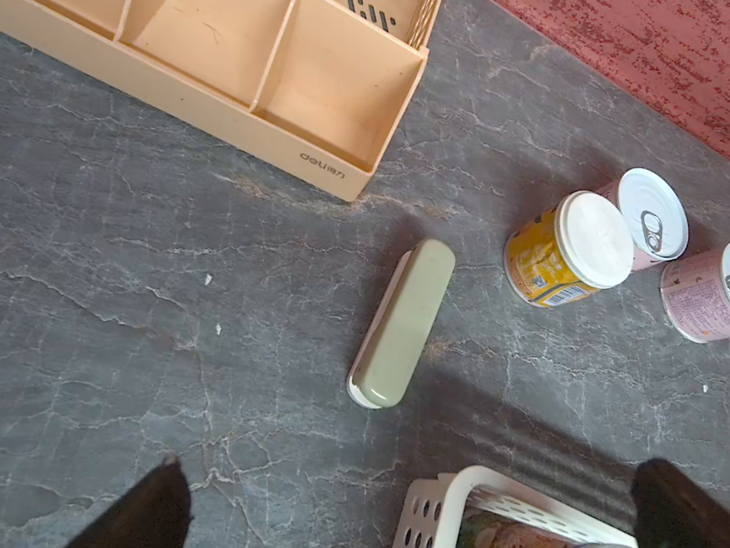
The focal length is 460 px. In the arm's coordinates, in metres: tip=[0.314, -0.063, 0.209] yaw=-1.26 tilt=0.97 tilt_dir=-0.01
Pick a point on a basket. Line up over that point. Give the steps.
Basket: at (528, 507)
Spot straight below the gripper: (265, 461)
Error right in the image: about 0.119 m
Error up in the image: about -0.021 m
Image right, in the arm's axes = (cos(yaw), sin(yaw)) = (cos(-1.26), sin(-1.26)) = (0.306, -0.952)
Image up, in the arm's axes = (-sin(yaw), cos(yaw)) = (0.952, 0.306)
Move = error right * image right + error up * image up = 0.119 * (0.306, -0.952) + (-0.021) * (0.952, 0.306) = (0.016, -0.120) m
Goal = tip + move = (0.314, -0.063) + (0.016, -0.120) = (0.330, -0.183) m
Length of the move = sqrt(0.016^2 + (-0.120)^2) = 0.121 m
Already lined up (within 0.02 m)? 0.121 >= 0.02, so no
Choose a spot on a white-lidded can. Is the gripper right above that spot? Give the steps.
White-lidded can: at (720, 289)
Spot straight below the gripper: (265, 461)
Error right in the image: about 0.347 m
Error up in the image: about 0.118 m
Image right, in the arm's axes = (cos(yaw), sin(yaw)) = (cos(-1.26), sin(-1.26)) = (0.306, -0.952)
Image up, in the arm's axes = (-sin(yaw), cos(yaw)) = (0.952, 0.306)
Move = error right * image right + error up * image up = 0.347 * (0.306, -0.952) + 0.118 * (0.952, 0.306) = (0.219, -0.294) m
Goal = tip + move = (0.314, -0.063) + (0.219, -0.294) = (0.533, -0.357) m
Length of the move = sqrt(0.219^2 + (-0.294)^2) = 0.367 m
Lined up (within 0.02 m)? 0.367 >= 0.02, so no
